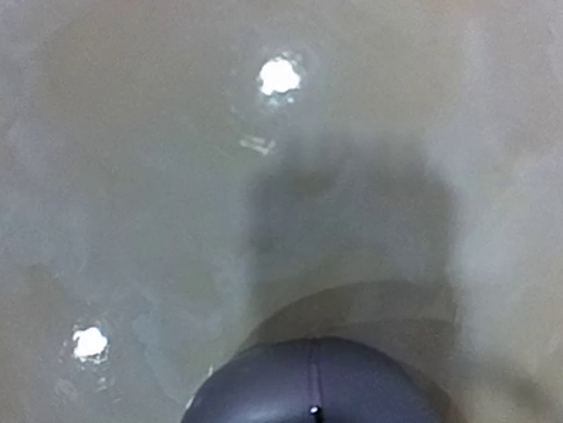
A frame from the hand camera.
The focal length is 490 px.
What distance is the spot at pixel [33, 325] from the camera at in cm?
Answer: 9.0 centimeters
Can you tell how much farther the camera is from the spot at pixel [61, 198] than from the spot at pixel [377, 415] in cm?
Answer: 2.2 centimeters
How far do you reckon the spot at pixel [61, 198] is from the spot at pixel [139, 362] in cm?
Answer: 3.5 centimeters
distance camera the spot at pixel [411, 23]
I need it in cm.
Answer: 8.1 centimeters
Need depth of the spot at pixel [484, 0] from the camera. I need it in cm.
Answer: 7.9 centimeters
Work out how far the spot at pixel [411, 23] is from the spot at pixel [484, 0]. I need it in cm.
Answer: 1.5 centimeters
Camera-to-spot at pixel [139, 362] range in cm?
Answer: 8.9 centimeters
Measure the spot at pixel [377, 415] to the spot at pixel [485, 381], straight line. I need it in cm.
Answer: 3.3 centimeters
